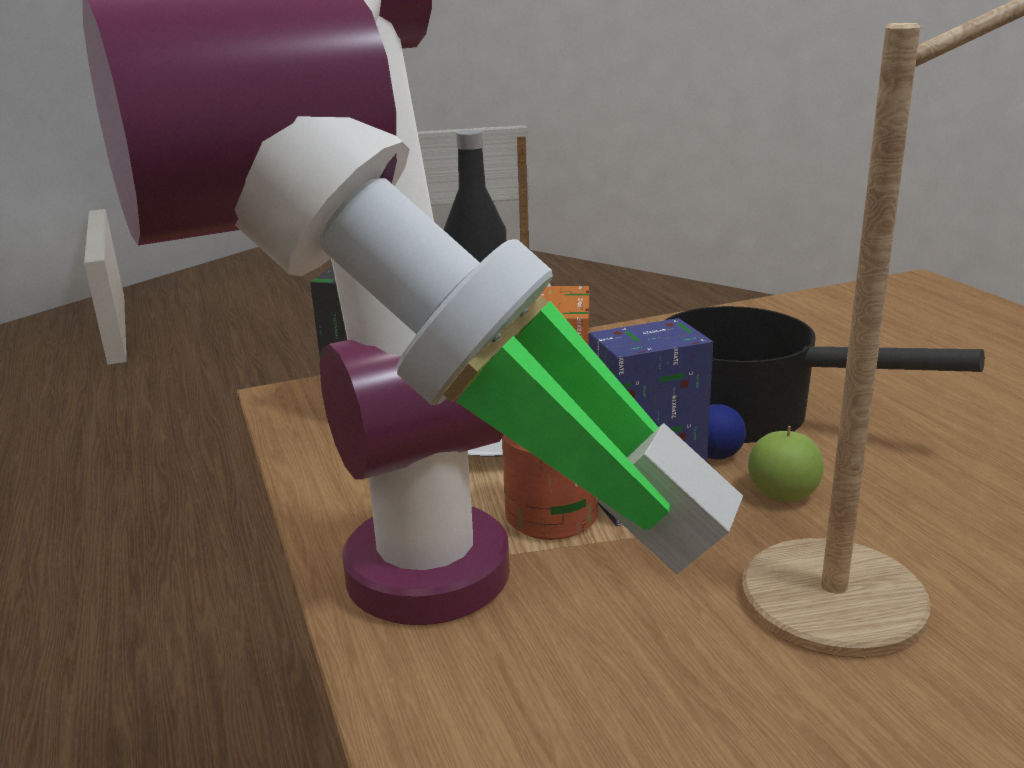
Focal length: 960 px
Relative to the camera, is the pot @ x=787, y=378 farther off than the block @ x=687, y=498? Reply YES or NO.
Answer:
YES
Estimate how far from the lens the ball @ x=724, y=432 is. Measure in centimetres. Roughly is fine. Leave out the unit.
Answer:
96
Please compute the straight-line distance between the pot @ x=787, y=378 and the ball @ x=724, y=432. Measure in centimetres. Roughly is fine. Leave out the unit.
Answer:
10
